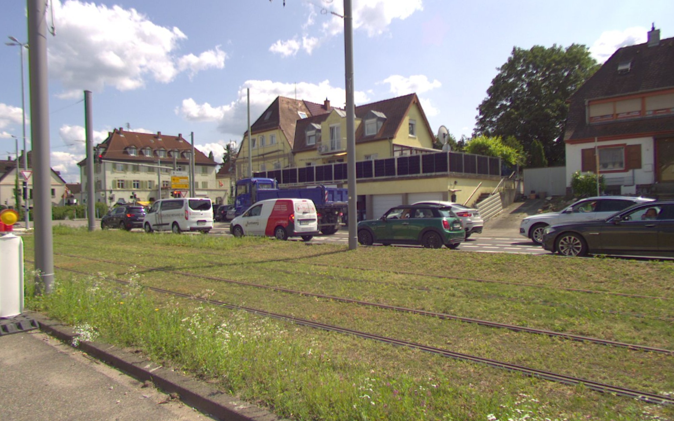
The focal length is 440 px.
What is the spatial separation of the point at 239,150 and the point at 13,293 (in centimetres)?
4116

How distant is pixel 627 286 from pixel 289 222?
1192cm

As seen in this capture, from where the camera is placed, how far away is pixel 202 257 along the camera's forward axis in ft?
47.5

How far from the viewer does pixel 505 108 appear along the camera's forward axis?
4242cm

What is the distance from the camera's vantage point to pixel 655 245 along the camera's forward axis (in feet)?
34.3

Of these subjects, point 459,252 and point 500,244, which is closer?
point 459,252

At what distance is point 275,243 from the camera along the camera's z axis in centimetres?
1684

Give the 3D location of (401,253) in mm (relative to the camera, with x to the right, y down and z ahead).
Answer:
(1837, 1211, 12863)

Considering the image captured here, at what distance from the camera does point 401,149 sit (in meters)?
33.7

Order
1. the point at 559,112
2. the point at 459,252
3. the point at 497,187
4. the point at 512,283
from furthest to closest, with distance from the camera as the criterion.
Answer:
the point at 559,112
the point at 497,187
the point at 459,252
the point at 512,283

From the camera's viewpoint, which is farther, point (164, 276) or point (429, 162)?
point (429, 162)

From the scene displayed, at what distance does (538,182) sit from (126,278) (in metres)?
26.7

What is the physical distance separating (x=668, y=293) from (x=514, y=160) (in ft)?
87.3

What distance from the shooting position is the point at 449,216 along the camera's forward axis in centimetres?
1458

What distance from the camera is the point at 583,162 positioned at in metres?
26.8

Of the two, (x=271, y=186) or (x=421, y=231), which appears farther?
(x=271, y=186)

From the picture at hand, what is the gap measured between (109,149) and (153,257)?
73409mm

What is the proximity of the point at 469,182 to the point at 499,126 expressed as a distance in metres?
16.4

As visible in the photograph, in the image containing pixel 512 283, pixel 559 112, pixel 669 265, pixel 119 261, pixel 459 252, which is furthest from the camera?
pixel 559 112

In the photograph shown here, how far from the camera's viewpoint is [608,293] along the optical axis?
7.75 meters

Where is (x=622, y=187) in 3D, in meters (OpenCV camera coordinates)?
(15.94, -1.26, 25.44)

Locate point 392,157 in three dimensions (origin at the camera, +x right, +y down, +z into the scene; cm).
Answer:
(428, -397, 3432)

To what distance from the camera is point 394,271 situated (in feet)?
34.3
